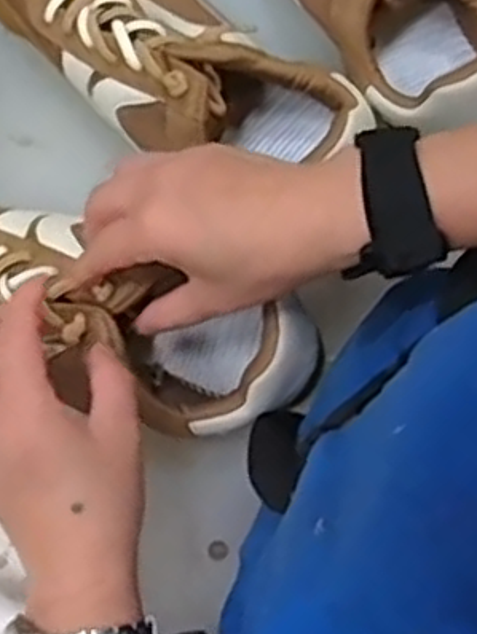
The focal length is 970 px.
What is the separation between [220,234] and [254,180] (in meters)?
0.029

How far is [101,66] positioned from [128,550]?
0.800 feet

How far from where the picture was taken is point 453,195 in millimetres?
376

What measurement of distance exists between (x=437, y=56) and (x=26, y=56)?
236 millimetres

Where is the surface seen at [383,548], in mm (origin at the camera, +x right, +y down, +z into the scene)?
(36, 56, 239)

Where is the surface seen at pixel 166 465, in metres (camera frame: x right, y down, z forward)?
(-0.037, 0.077, 0.512)

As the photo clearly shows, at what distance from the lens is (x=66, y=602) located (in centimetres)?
38.6

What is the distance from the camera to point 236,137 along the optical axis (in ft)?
1.771

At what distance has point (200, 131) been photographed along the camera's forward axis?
0.478 meters

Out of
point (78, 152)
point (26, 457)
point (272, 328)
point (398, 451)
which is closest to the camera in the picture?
point (398, 451)

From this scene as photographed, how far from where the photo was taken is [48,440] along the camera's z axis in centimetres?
39.6

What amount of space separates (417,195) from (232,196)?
75mm

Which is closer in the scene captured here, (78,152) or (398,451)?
(398,451)

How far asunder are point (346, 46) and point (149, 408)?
0.211m

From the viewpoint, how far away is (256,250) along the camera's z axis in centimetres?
39.6

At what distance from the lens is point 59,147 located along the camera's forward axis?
21.51 inches

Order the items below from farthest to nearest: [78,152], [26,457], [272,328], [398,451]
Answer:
1. [78,152]
2. [272,328]
3. [26,457]
4. [398,451]

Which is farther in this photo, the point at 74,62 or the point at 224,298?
the point at 74,62

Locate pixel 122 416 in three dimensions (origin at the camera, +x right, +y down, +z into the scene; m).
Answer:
(-0.049, 0.042, 0.414)

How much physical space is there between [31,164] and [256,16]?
162 millimetres

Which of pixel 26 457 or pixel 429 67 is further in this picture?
pixel 429 67

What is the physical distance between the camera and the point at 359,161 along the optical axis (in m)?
0.396

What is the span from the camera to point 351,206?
38.7 centimetres
